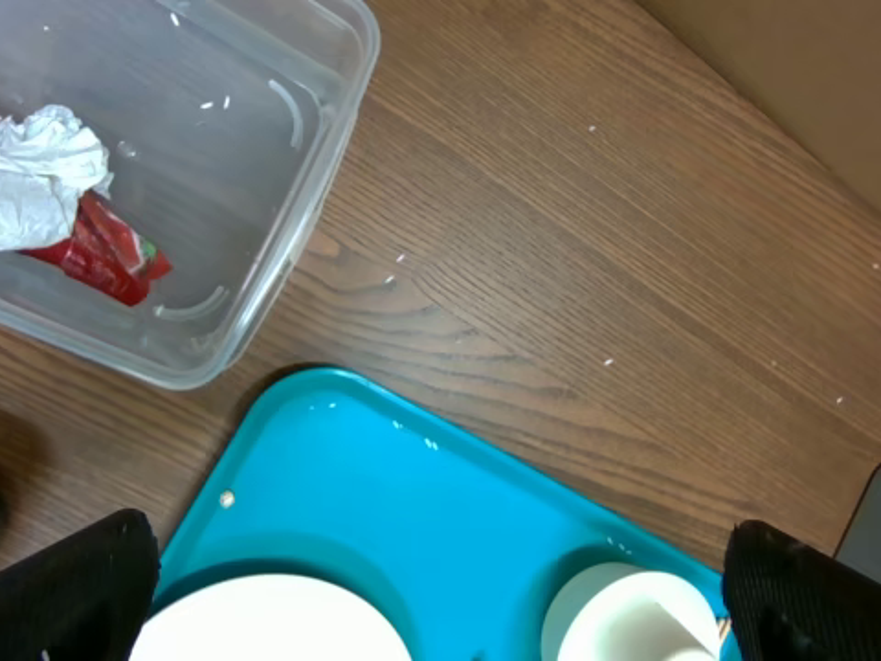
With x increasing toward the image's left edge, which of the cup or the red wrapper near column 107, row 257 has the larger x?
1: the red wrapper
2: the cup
1
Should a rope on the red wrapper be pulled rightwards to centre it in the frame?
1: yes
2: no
1
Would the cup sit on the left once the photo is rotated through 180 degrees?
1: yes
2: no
1
